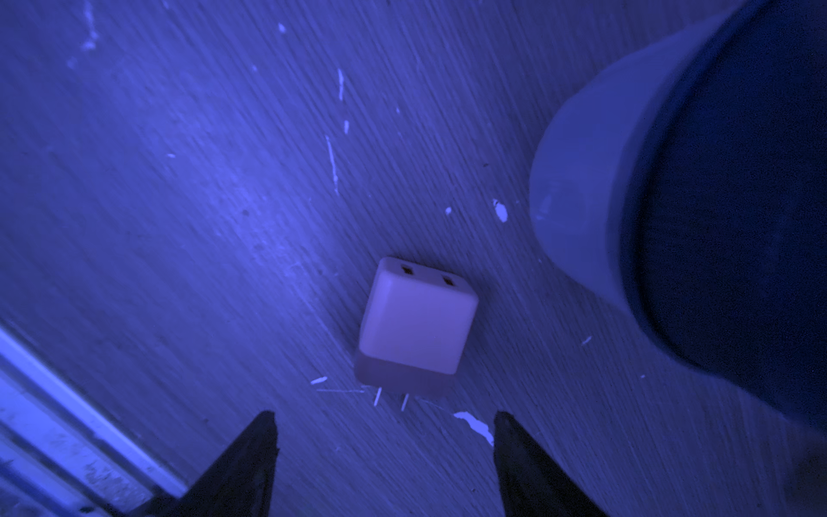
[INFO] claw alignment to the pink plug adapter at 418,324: right by 0.7 cm / up by 1.9 cm
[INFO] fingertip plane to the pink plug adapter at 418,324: 2.5 cm
